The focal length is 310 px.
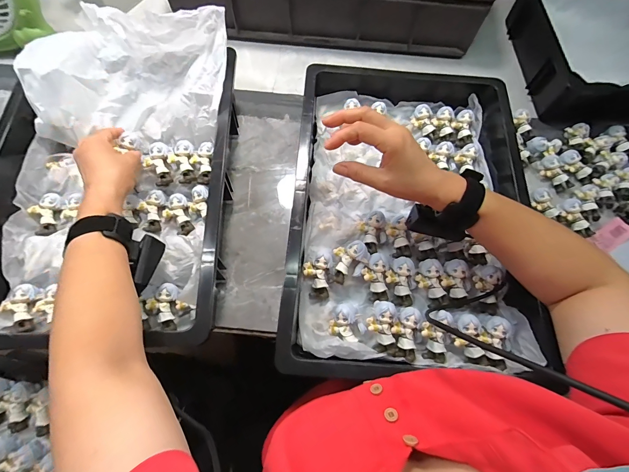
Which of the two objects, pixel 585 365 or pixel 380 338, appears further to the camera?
pixel 380 338

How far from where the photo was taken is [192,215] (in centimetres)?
44.6

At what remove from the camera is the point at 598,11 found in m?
0.47

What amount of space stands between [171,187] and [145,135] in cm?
8.6

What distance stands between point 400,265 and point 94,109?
0.48m

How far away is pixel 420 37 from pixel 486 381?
55.4 centimetres

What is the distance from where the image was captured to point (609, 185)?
41.9 cm

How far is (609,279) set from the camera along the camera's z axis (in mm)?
282

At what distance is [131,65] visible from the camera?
432 mm

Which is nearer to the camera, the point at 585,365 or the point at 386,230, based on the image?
the point at 585,365

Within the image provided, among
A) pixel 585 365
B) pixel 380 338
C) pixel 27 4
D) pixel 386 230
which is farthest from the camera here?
pixel 27 4

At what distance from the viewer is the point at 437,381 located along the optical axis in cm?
27.5

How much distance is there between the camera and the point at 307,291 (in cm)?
40.0

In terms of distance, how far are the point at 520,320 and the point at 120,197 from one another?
47.7 cm

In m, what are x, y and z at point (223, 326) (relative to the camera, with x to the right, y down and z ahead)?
(-0.121, 0.119, 0.406)

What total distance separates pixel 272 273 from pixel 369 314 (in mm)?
143

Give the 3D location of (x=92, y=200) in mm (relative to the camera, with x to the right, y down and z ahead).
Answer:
(-231, -37, 320)

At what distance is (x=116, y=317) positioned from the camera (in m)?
0.26

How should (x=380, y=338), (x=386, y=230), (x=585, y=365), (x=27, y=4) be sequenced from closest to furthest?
(x=585, y=365) → (x=380, y=338) → (x=386, y=230) → (x=27, y=4)

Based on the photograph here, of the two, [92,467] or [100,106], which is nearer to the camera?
[92,467]

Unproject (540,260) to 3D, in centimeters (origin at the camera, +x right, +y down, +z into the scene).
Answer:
(22.5, 2.5, 30.5)

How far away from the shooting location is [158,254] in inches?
14.68

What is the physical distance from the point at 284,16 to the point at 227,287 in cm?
46.7
